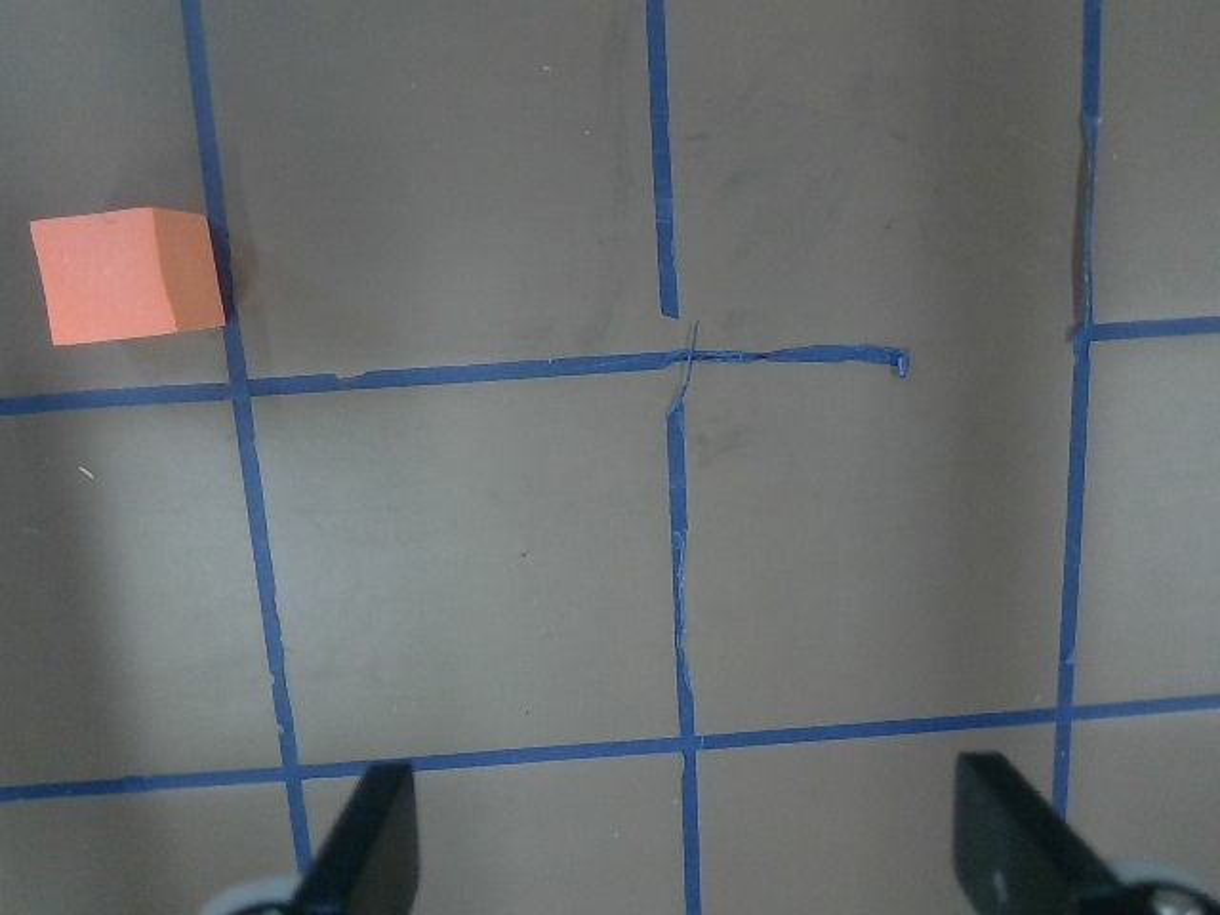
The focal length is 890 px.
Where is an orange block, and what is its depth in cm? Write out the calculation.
Location: (128, 275)
Opposite edges: (120, 210), (135, 335)
Size in the image = sqrt((135 - 120)^2 + (335 - 210)^2) = 126 px
Physical size ≈ 5.9 cm
Depth = focal length * physical size / size in the image = 890 * 5.9 / 126 = 41.7 cm
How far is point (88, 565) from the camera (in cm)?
50.8
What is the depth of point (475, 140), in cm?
47.0
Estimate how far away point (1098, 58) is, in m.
0.472
